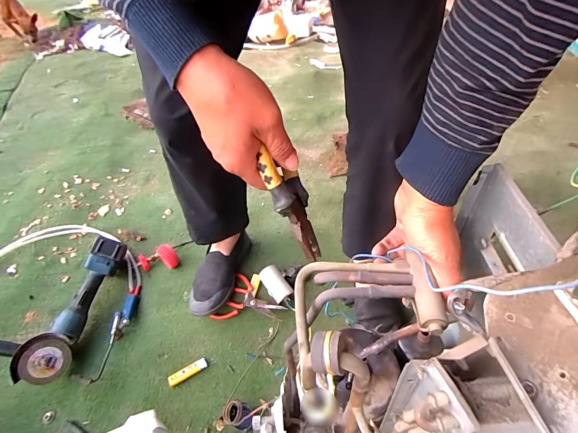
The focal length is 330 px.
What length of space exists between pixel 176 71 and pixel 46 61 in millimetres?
2524

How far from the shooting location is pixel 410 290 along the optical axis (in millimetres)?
357

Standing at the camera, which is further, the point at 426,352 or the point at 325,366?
the point at 426,352

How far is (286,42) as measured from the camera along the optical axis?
2083mm

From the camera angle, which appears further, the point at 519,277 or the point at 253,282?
the point at 253,282

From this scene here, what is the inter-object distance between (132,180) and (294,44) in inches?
56.14

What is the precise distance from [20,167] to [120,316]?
98.4 cm

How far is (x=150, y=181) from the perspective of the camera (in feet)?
4.076

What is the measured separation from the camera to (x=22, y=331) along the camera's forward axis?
2.722 ft

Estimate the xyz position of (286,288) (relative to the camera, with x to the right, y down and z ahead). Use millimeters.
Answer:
(-5, 176, 797)

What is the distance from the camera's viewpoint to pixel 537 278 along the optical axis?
9.34 inches

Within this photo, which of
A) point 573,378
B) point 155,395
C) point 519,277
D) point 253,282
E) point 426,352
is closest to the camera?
point 573,378

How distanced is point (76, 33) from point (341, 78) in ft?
6.311

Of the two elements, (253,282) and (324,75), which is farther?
(324,75)

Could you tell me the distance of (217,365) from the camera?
73.7cm

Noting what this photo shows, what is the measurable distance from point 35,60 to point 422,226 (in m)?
2.756

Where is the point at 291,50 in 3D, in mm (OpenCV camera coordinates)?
(17, -1042, 2062)

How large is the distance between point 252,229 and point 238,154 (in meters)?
0.727

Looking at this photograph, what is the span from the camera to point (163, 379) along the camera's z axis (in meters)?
0.719

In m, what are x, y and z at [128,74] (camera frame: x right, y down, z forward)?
(-0.942, -0.835, 1.936)

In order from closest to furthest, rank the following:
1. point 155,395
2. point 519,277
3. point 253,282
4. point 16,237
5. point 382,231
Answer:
point 519,277 → point 382,231 → point 155,395 → point 253,282 → point 16,237

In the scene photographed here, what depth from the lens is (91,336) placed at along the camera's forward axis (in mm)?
809

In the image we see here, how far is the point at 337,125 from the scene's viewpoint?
139.3 centimetres
